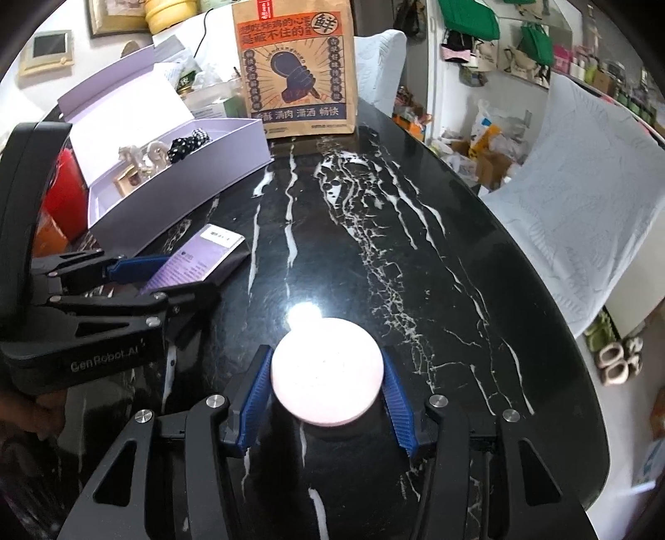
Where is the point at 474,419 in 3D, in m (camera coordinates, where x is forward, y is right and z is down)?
(0.069, 0.050, 0.047)

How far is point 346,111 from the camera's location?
11.70 inches

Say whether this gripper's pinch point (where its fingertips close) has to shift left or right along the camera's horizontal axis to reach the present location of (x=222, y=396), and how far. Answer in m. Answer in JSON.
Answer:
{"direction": "left", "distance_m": 0.038}

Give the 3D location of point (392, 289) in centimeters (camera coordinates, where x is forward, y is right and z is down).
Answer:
(15.5, 4.0, 0.3)

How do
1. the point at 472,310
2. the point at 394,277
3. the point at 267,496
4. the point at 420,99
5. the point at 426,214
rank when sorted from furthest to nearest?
the point at 420,99, the point at 426,214, the point at 394,277, the point at 472,310, the point at 267,496

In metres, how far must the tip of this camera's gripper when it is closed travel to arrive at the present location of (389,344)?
0.033

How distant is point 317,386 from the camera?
0.100 m

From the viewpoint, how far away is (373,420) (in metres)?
0.109

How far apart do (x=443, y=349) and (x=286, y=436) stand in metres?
0.095

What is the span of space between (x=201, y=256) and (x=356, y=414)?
0.146 m

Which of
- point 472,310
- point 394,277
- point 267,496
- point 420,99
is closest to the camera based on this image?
point 267,496

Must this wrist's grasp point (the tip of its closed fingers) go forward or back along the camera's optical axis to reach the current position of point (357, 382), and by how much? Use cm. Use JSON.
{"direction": "back", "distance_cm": 2.9}

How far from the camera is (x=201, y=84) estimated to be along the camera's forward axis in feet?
1.258

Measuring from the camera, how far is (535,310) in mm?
132

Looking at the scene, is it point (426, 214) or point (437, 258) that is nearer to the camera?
point (437, 258)

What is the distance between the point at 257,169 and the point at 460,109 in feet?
6.843

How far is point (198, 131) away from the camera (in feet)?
0.825

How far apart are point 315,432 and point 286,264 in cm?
11.2

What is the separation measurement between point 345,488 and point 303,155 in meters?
0.325

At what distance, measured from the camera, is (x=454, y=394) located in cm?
11.1

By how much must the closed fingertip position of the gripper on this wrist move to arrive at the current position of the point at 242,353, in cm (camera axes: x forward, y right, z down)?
(0.9, -5.0, 0.4)

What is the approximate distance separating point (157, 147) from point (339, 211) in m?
0.294

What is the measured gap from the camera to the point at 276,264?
178 millimetres

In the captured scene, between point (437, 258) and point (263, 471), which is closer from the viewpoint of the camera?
point (263, 471)

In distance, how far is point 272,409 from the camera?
0.117m

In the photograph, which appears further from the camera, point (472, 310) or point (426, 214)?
point (426, 214)

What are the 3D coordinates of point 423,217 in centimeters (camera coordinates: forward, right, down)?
(19.5, 7.9, -5.5)
